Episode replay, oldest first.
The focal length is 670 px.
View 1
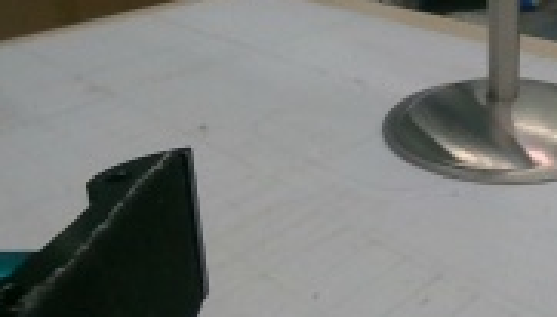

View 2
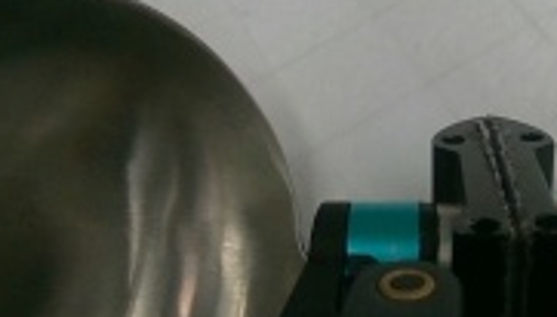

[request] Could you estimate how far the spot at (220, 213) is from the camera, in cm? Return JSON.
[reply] {"value_cm": 10.1}
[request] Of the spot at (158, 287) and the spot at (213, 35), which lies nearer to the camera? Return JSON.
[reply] {"value": "spot at (158, 287)"}
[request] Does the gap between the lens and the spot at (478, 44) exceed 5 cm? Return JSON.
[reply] {"value": true}
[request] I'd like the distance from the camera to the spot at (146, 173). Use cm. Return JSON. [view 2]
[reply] {"value_cm": 10.6}
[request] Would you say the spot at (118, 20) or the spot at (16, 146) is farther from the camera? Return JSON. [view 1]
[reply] {"value": "spot at (118, 20)"}
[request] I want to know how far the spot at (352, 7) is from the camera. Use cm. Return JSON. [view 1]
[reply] {"value_cm": 69.6}
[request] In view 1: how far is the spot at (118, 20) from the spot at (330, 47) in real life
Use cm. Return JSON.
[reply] {"value_cm": 27.2}
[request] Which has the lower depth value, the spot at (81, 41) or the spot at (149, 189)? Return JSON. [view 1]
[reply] {"value": "spot at (149, 189)"}
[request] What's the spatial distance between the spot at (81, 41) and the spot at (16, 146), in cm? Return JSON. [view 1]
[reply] {"value_cm": 22.7}
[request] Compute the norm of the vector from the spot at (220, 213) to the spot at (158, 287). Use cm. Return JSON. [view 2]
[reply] {"value_cm": 1.3}
